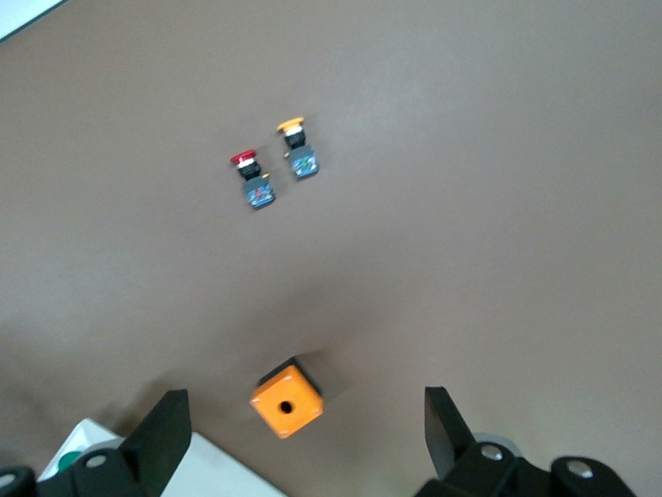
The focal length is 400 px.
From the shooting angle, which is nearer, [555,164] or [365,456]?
[555,164]

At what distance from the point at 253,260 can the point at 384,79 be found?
1.056 feet

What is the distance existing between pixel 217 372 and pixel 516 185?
0.541m

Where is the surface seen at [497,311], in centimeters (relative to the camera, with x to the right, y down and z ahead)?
(25.4, 9.5, 61.9)

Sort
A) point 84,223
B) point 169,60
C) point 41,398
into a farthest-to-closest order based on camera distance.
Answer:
point 41,398
point 84,223
point 169,60

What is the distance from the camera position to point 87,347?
24.87 inches

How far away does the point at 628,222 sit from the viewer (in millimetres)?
592

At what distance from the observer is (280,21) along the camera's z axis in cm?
54.3

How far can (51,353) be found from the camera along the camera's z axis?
2.078ft

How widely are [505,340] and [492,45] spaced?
435 mm

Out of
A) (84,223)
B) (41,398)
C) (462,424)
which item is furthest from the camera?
(41,398)

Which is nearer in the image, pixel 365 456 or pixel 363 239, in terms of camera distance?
pixel 363 239

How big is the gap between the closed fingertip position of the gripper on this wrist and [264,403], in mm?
455

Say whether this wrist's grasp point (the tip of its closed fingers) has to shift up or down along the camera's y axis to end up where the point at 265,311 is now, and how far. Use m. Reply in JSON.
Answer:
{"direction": "down", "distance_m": 0.035}

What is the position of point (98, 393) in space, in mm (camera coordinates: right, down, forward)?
(-382, 234, 646)

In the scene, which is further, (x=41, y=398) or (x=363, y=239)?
(x=41, y=398)

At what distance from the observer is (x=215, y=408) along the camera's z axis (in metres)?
0.651

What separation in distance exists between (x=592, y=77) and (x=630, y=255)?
0.269 meters

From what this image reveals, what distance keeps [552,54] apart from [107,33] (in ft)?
2.026

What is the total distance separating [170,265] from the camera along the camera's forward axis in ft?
1.993

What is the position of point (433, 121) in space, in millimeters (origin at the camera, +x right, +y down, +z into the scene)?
(143, -183, 568)

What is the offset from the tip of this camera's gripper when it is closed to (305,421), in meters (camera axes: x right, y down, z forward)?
(-0.030, 0.192, 0.421)

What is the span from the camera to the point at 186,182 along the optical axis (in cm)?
58.4

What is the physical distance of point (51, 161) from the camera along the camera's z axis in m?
0.579

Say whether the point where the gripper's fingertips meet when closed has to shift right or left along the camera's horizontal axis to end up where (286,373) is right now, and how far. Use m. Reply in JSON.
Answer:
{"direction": "left", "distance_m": 0.059}

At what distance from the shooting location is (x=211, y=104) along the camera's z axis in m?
0.564

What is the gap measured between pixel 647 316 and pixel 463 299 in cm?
29.0
